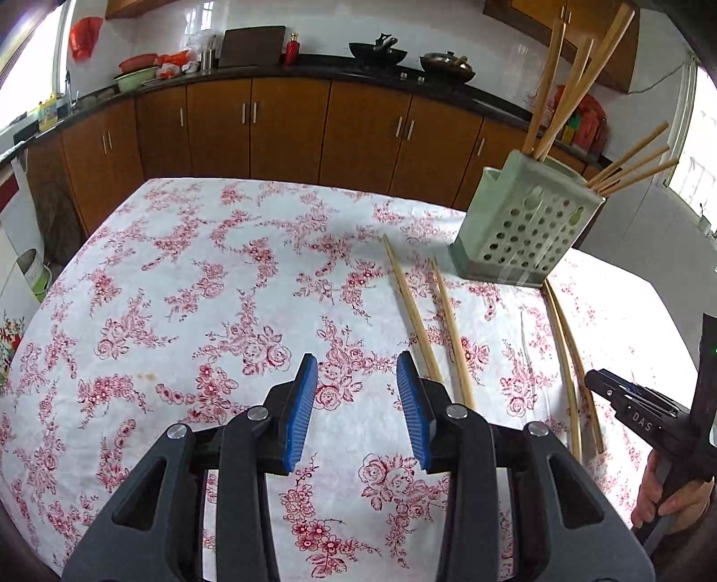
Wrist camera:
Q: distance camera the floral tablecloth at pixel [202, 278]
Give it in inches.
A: about 8 inches
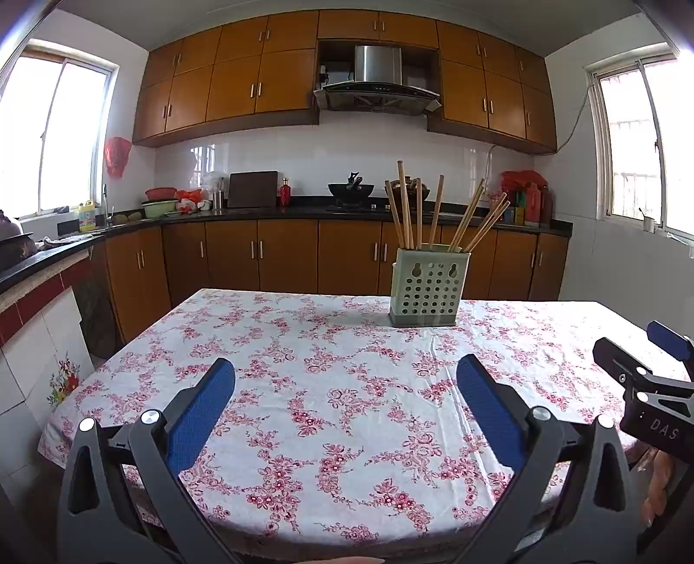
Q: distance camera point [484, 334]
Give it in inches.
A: about 17 inches
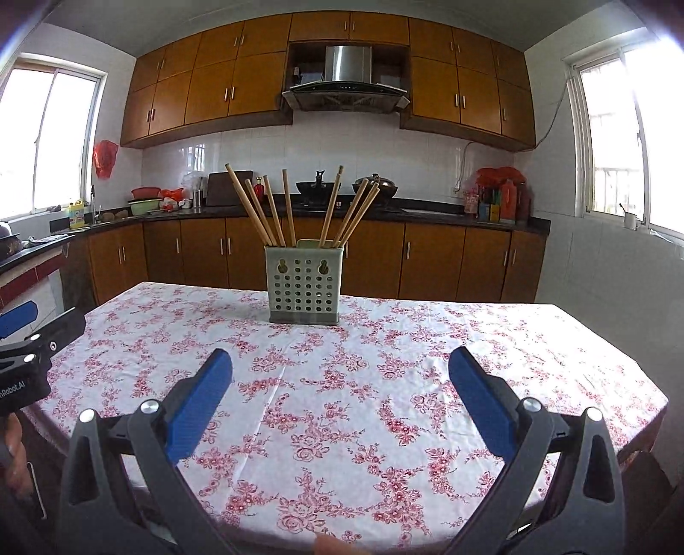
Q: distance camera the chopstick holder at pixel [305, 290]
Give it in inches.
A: about 18 inches
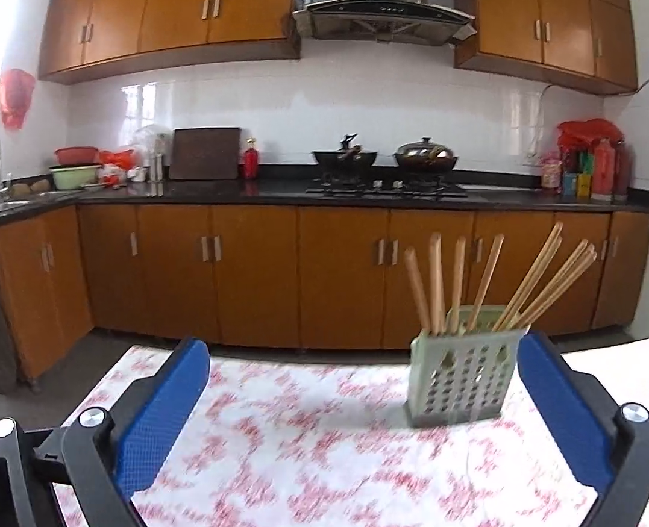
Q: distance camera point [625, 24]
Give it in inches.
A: about 51 inches
